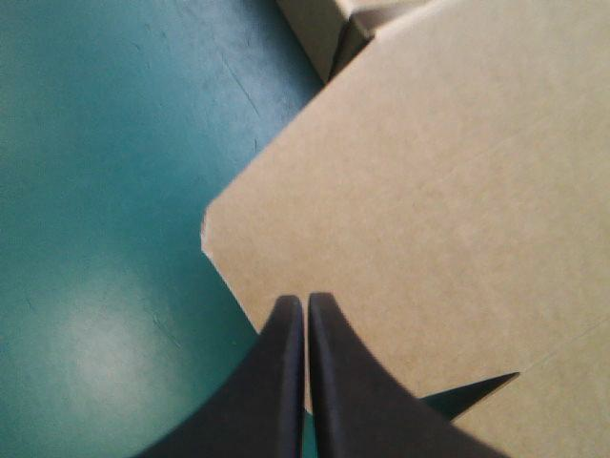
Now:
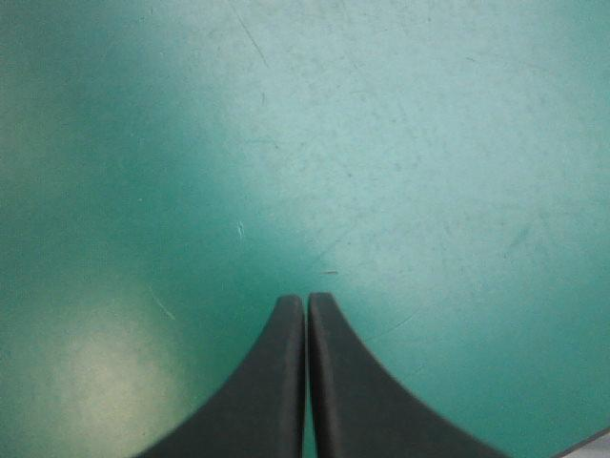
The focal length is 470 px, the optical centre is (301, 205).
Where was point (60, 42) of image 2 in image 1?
[63, 94]
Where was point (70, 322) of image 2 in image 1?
[85, 354]
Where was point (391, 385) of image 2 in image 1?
on the gripper
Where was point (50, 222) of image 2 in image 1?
[63, 264]
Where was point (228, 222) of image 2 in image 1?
hidden
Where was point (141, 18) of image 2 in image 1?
[139, 71]
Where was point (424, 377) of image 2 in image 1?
hidden
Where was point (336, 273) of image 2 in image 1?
hidden
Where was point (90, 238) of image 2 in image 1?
[100, 277]
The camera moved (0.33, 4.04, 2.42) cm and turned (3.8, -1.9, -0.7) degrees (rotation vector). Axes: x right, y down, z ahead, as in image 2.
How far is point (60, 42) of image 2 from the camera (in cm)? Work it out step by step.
Same point in image 1: (63, 94)
Lens distortion: small
With the camera's turn undone = (63, 94) rotated by (-3.8, 1.9, 0.7) degrees = (86, 125)
Disparity in y = 125 − 42 = 83 px
Pixels from centre = 125 − 205 = -80 px
Depth = (focal length × move down − pixels from centre × move ahead) / disparity = (470 × 4.04 − (-80) × 2.42) / 83 = (1898.8 − (-193.6)) / 83 = 2092.4 / 83 = 25.2 cm
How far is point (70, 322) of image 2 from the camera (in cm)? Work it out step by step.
Same point in image 1: (85, 354)
Lens distortion: small
With the camera's turn undone = (85, 354) rotated by (-3.8, 1.9, 0.7) degrees = (97, 384)
Disparity in y = 384 − 322 = 62 px
Pixels from centre = 384 − 205 = 179 px
Depth = (focal length × move down − pixels from centre × move ahead) / disparity = (470 × 4.04 − 179 × 2.42) / 62 = (1898.8 − 433.18) / 62 = 1465.62 / 62 = 23.6 cm
